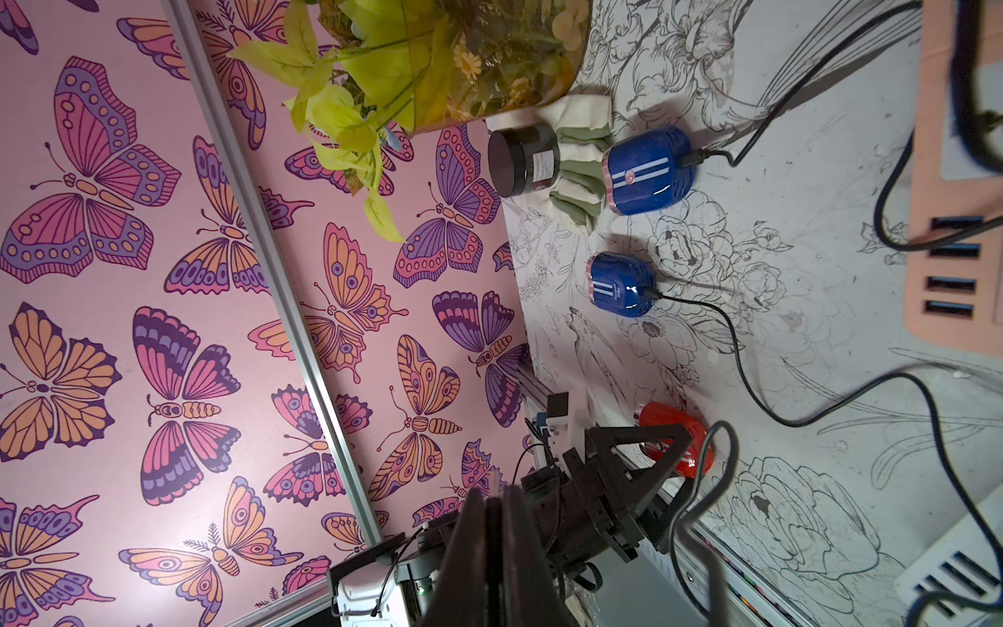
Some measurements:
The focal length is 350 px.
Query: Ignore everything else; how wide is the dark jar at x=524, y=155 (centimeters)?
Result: Roughly 8.2cm.
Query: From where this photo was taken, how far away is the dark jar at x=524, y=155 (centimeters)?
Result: That's 37.7cm.
